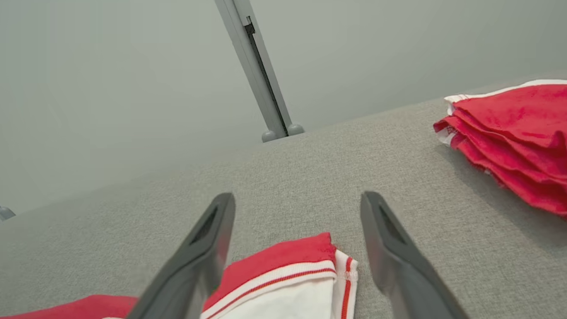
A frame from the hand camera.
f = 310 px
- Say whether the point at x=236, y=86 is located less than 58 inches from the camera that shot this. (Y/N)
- Y
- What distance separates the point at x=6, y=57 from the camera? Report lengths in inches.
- Roughly 29.3 inches
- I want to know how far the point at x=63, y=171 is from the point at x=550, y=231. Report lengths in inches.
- Roughly 42.7 inches
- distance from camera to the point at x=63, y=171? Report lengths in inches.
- Roughly 35.8 inches
